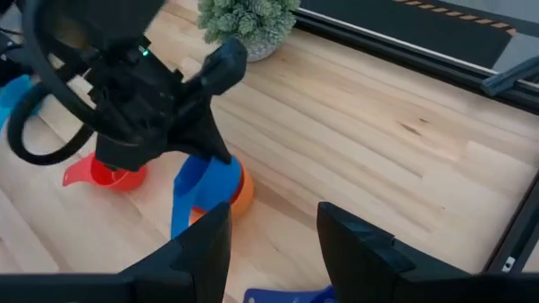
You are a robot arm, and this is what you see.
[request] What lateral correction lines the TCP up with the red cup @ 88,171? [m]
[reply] 0.250 m to the left
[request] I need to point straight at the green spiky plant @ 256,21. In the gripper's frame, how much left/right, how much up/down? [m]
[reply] 0.003 m to the left, 0.098 m up
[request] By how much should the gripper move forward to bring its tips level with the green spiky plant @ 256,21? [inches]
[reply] 13.1 in
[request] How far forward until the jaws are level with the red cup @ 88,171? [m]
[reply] 0.297 m
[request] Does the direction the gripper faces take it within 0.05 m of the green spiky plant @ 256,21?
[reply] no
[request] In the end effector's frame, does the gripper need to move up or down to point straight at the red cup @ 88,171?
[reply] down
